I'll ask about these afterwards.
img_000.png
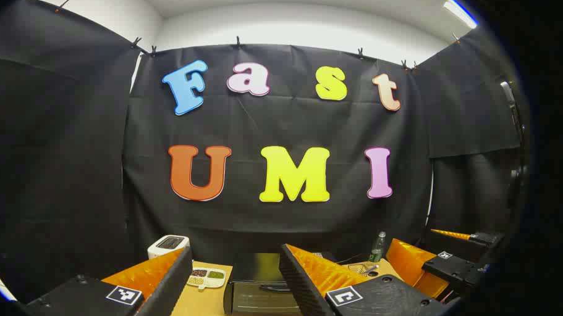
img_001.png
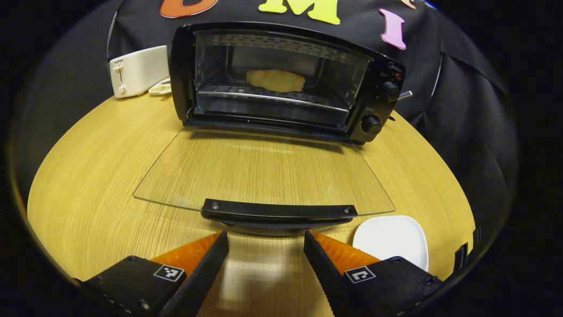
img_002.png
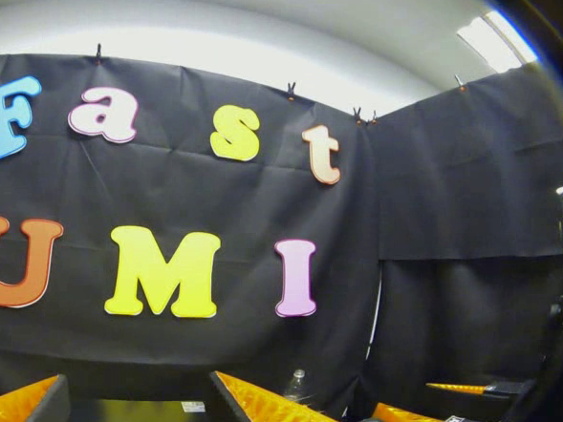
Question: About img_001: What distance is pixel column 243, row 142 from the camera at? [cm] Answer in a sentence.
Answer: It's about 24.2 cm away.

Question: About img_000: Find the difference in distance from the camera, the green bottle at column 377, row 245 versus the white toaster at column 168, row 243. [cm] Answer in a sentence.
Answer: It's 10.6 cm deeper.

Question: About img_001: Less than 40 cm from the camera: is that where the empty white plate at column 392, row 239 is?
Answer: Yes

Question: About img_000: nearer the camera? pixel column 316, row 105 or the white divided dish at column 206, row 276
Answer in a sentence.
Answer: That's the white divided dish at column 206, row 276.

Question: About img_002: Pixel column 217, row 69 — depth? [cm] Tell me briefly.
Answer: 118.3 cm, roughly.

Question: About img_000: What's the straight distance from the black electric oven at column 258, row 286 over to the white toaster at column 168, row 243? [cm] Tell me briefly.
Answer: roughly 39.5 cm

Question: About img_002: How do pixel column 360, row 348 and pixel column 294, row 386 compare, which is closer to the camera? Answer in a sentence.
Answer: I'd say pixel column 294, row 386.

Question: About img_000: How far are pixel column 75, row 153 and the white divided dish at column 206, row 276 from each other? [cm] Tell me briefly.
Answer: 75.7 cm

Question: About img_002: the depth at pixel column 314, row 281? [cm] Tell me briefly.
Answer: Somewhere near 100.8 cm.

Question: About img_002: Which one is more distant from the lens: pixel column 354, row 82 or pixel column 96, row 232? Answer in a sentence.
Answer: It would be pixel column 354, row 82.

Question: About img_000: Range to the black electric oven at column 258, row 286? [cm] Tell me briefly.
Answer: Estimated at 36.3 cm.

